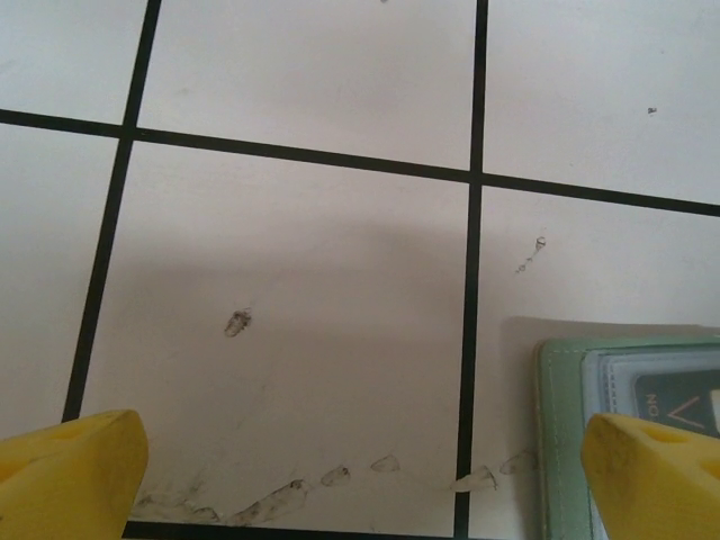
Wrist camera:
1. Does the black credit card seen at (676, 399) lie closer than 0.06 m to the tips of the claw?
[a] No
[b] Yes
[a]
